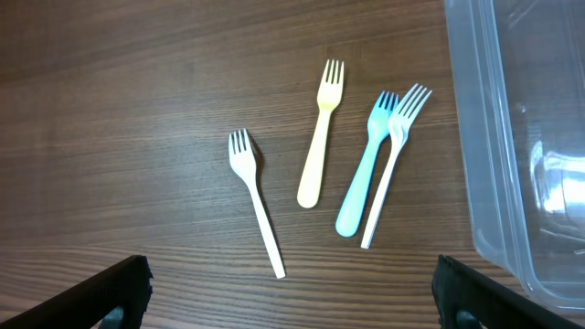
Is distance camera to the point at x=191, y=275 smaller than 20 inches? yes
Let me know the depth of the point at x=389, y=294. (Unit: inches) 11.4
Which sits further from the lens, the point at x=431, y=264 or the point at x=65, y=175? point at x=65, y=175
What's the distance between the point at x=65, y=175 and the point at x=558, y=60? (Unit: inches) 22.7
